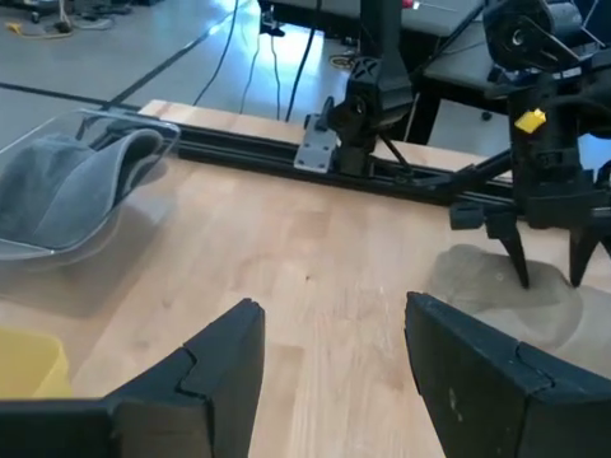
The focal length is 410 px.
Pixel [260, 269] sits 47 centimetres from the camera.
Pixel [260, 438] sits 32 centimetres from the camera.
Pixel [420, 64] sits 88 centimetres from the camera.
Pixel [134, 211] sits 52 centimetres from the camera.
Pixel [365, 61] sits 52 centimetres from the camera.
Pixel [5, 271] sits 41 centimetres from the camera.
